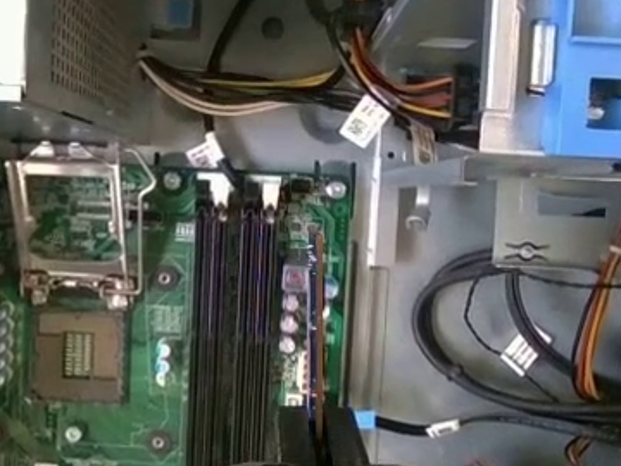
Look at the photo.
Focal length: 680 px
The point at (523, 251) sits twenty-six centimetres from the camera.
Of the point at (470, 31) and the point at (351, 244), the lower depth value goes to the point at (470, 31).
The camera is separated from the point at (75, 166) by twenty-seven centimetres.
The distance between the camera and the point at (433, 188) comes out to thirty-two centimetres.
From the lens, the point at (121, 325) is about thirty centimetres away.
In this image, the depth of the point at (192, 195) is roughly thirty centimetres.
